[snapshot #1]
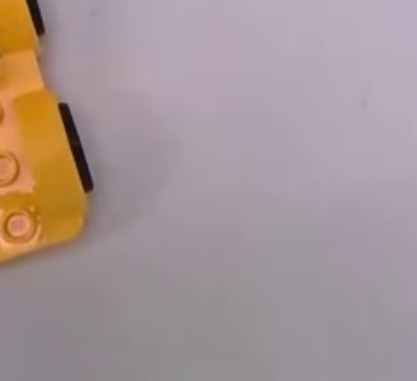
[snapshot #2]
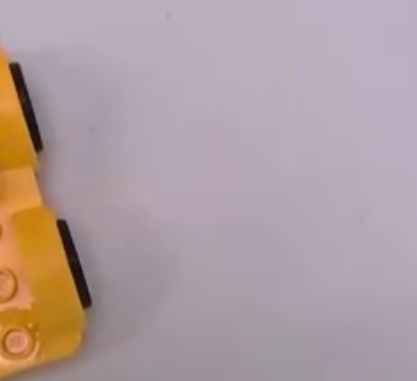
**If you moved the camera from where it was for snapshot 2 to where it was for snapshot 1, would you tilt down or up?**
Down.

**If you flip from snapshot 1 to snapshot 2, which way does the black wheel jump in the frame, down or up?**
Down.

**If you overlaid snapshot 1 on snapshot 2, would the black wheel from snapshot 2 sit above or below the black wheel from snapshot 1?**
Below.

